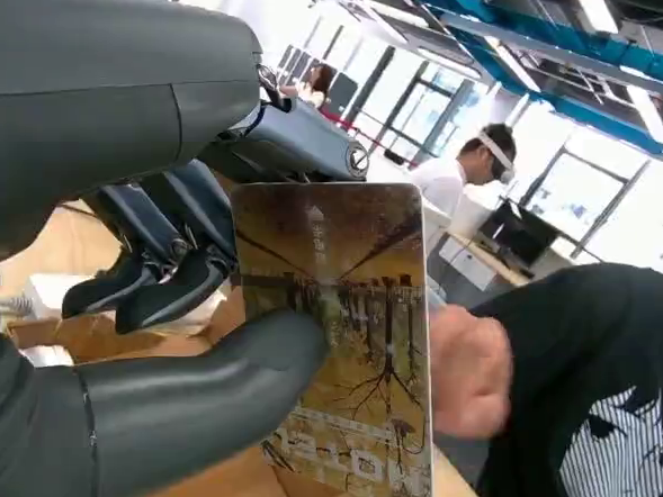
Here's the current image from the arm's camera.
Along the camera's viewing axis, the spot at (557, 485) is 64cm out.
Going straight from the spot at (519, 333) to the spot at (651, 446) covers 21cm.
The spot at (536, 376) sits 67cm from the camera.
Along the camera's viewing axis, the spot at (519, 333) is 68cm out.
The depth of the spot at (651, 446) is 62cm.
In camera coordinates, the spot at (635, 481) has a depth of 62cm.
Seen from the camera, the spot at (610, 386) lies at a depth of 64cm.
The scene depth at the spot at (608, 328) is 65cm.
